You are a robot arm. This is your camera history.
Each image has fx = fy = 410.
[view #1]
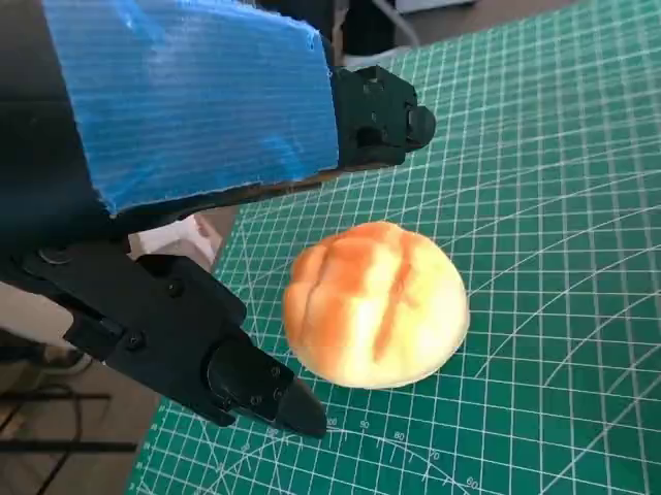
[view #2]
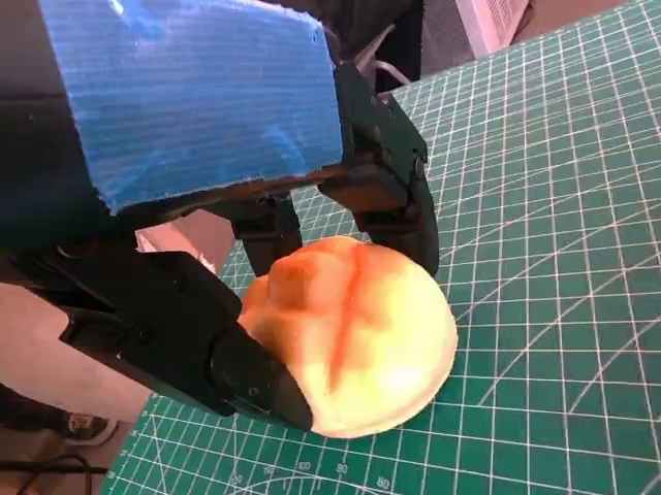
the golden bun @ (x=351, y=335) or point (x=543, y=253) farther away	Point (x=543, y=253).
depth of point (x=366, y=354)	11 centimetres.
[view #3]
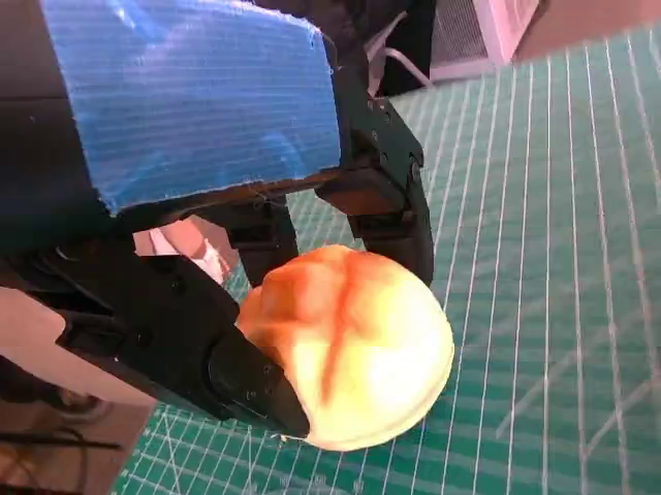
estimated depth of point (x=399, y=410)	11 centimetres.
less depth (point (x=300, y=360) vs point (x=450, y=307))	Point (x=300, y=360).
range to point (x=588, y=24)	136 centimetres.
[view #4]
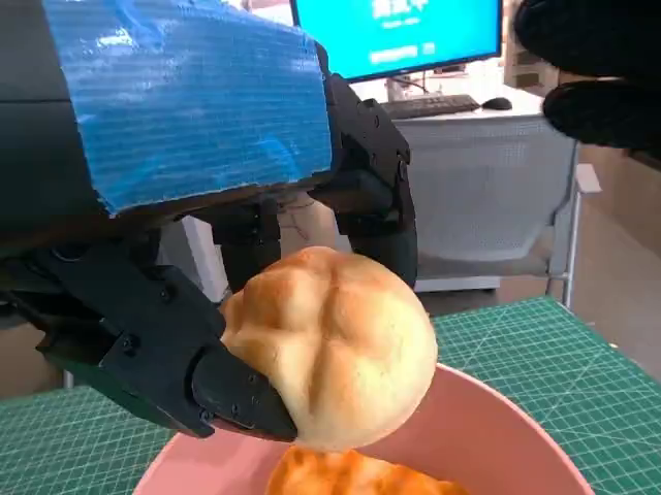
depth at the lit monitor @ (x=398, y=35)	112 centimetres.
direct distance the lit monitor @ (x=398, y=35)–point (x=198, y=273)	116 centimetres.
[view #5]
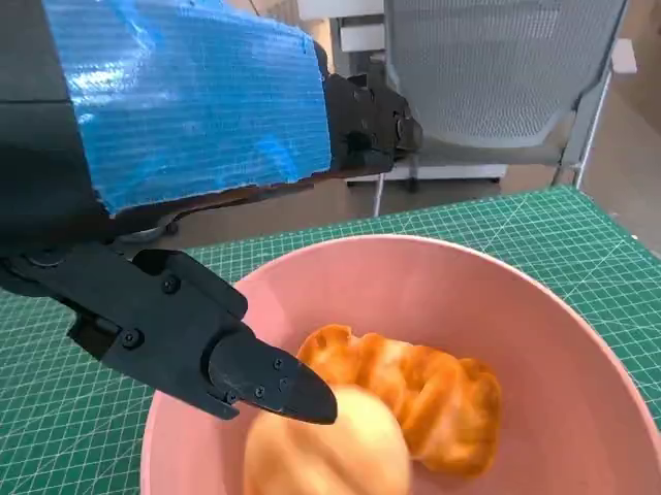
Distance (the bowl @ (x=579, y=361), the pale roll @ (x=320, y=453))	12 centimetres.
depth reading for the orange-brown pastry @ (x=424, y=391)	20 centimetres.
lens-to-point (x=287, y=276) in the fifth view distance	23 centimetres.
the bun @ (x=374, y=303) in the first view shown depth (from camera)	15 centimetres.
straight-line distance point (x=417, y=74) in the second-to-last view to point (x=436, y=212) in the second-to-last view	50 centimetres.
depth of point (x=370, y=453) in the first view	17 centimetres.
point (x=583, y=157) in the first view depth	19 centimetres.
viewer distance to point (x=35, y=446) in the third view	118 centimetres.
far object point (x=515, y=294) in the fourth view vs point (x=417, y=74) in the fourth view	Point (x=515, y=294) in the fourth view.
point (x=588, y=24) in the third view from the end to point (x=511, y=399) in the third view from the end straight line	169 centimetres.
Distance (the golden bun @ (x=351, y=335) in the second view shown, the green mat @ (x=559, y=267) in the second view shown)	8 centimetres.
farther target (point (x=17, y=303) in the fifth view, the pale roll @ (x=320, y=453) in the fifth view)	Point (x=17, y=303) in the fifth view.
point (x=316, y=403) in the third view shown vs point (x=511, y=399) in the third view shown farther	Point (x=511, y=399) in the third view shown.
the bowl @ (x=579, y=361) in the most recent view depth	18 centimetres.
